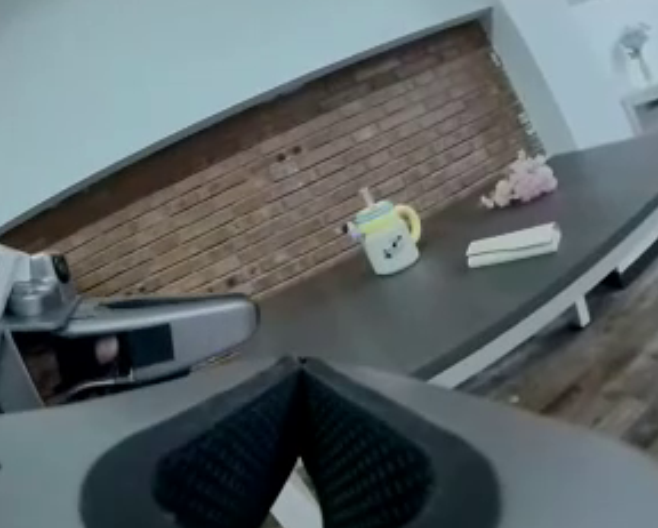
### Where in the image do you see the case, and how far from the camera (in inches)?
(515, 245), 22.2 inches

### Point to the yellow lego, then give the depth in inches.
can't see any yellow lego

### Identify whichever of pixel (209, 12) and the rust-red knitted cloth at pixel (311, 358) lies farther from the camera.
not in view

